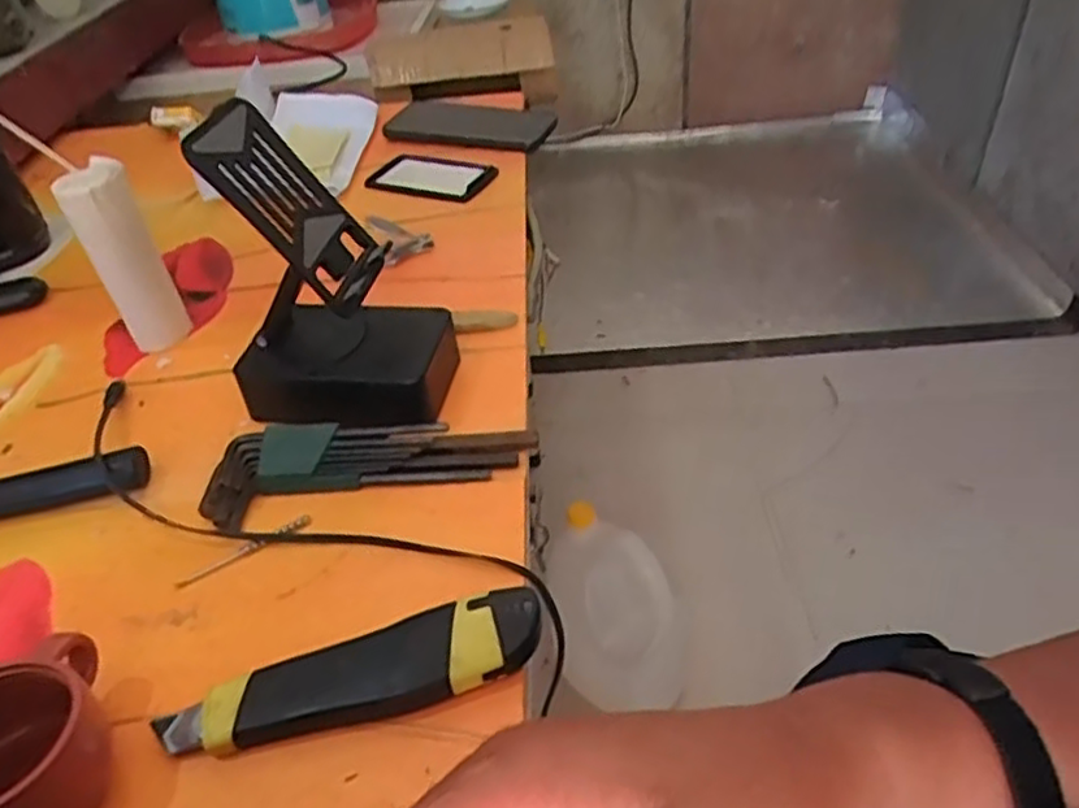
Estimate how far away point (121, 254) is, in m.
0.521
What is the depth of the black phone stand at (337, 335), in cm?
45.9
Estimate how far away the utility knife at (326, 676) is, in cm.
33.7
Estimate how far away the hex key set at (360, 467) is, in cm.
44.8
